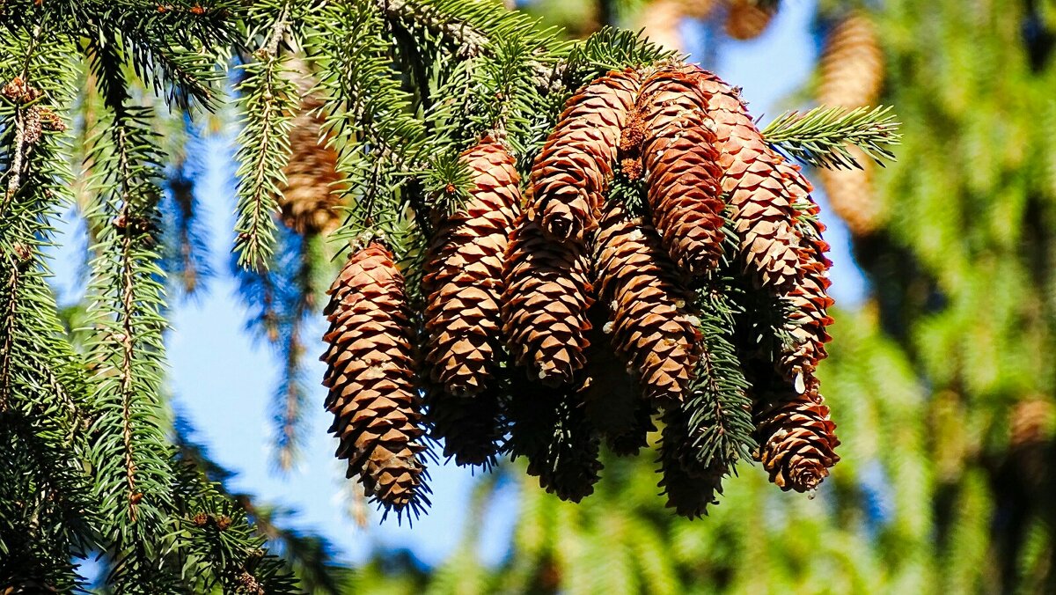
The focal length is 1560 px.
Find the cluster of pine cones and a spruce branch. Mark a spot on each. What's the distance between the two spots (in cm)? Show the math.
Cluster of pine cones: at (588, 304), depth ~ 70.4 cm
Spruce branch: at (130, 332), depth ~ 75.3 cm
Difference in the image plane ~ 22.0 cm
Depth difference = 75.3 - 70.4 = 4.9 cm
Total distance = sqrt(difference in the image plane**2 + depth difference**2) = sqrt(22.0**2 + 4.9**2) = 22.5 cm
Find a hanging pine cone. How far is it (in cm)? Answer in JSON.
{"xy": [374, 382], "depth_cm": 70.3}
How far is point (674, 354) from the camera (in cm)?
67.6
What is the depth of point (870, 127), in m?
0.774
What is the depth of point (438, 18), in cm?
82.5
